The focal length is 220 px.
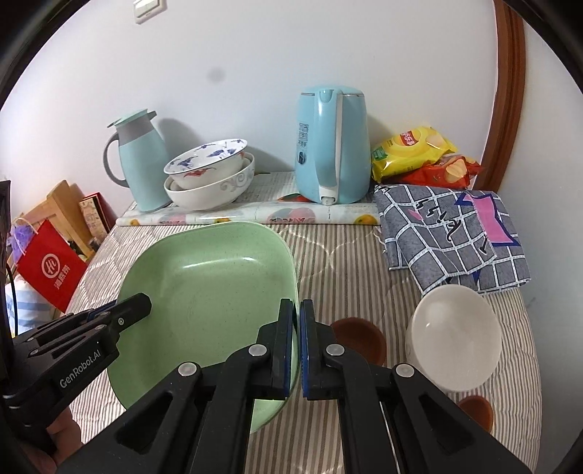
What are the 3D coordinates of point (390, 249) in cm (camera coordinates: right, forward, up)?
(13.3, 29.9, 0.0)

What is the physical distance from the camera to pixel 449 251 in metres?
0.267

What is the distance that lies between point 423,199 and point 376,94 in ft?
0.832

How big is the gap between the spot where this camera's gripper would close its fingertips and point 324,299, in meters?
0.160

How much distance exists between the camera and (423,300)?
0.203 metres

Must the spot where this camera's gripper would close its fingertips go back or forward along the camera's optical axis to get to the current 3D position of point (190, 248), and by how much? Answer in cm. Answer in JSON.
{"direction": "forward", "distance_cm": 4.9}

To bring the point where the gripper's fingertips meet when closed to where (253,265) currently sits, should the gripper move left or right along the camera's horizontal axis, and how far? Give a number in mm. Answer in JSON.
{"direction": "left", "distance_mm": 36}

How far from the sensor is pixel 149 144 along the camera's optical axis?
1.223 ft

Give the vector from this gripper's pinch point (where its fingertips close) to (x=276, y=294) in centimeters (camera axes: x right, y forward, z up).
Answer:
(-1.6, 3.4, 0.3)

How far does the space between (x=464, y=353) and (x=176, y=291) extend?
1.046ft

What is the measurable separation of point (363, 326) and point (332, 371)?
6.73 inches

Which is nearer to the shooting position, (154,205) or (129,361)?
(129,361)

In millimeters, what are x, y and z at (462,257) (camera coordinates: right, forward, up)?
(244, 265, -13)

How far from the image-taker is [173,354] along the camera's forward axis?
5.48 inches

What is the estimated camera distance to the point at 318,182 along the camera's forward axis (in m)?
0.363

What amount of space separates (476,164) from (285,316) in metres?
0.444

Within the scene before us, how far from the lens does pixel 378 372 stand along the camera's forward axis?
6.8 centimetres

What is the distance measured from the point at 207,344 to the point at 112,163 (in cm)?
73.2

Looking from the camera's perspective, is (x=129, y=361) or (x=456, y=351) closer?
(x=129, y=361)

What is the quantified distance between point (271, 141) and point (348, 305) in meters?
0.393

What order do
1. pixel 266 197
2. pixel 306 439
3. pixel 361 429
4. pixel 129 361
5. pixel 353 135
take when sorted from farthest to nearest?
1. pixel 266 197
2. pixel 353 135
3. pixel 306 439
4. pixel 129 361
5. pixel 361 429

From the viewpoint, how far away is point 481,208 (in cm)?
27.6

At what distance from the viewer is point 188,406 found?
4.8 cm

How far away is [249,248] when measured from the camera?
0.582 feet

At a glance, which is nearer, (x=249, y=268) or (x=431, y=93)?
(x=249, y=268)

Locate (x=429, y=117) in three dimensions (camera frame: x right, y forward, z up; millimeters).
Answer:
(299, 374, 294)

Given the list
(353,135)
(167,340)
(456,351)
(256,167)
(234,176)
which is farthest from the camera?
(256,167)
